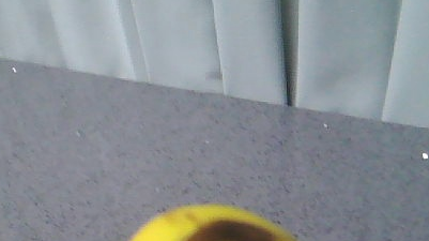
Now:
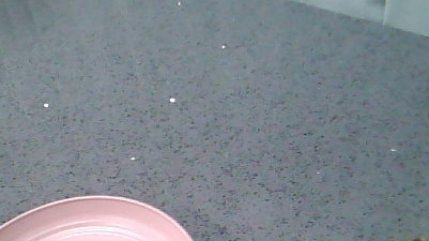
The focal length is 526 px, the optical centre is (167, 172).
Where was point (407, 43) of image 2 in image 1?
[246, 110]
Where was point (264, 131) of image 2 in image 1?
[120, 214]
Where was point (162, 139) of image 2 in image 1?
[15, 239]
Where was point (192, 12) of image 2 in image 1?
[46, 102]
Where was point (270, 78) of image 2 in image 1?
[124, 159]
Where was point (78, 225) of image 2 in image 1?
out of view
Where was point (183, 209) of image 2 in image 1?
out of view
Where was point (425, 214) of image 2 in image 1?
out of view
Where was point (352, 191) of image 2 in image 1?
out of view
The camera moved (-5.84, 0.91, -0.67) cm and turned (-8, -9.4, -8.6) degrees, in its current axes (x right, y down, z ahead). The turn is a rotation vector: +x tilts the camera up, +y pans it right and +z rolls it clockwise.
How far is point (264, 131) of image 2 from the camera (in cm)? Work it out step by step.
In image 1: (120, 214)
Lens distortion: small
Without the rotation = (120, 214) rotated by (8, 9.4, 8.6) degrees = (206, 140)
Parallax in x = 206 − 264 = -58 px
Pixels from centre = 206 − 167 = 39 px
Depth = (focal length × move right − pixels from centre × move ahead) ÷ parallax = (526 × (-5.84) − 39 × (-0.67)) ÷ (-58) = (-3071.84 − (-26.13)) ÷ (-58) = -3045.71 ÷ (-58) = 52.5 cm
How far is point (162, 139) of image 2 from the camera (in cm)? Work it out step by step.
In image 1: (15, 239)
Lens distortion: small
Without the rotation = (15, 239) rotated by (8, 9.4, 8.6) degrees = (103, 148)
Parallax in x = 103 − 162 = -59 px
Pixels from centre = 103 − 167 = -64 px
Depth = (focal length × move right − pixels from centre × move ahead) ÷ parallax = (526 × (-5.84) − (-64) × (-0.67)) ÷ (-59) = (-3071.84 − 42.88) ÷ (-59) = -3114.72 ÷ (-59) = 52.8 cm
